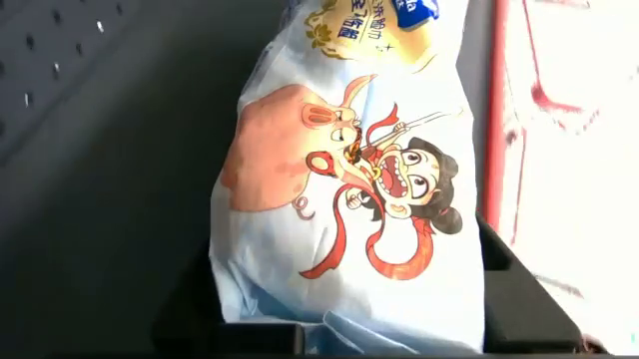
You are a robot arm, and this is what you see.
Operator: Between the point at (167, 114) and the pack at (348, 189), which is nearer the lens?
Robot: Closer: the pack at (348, 189)
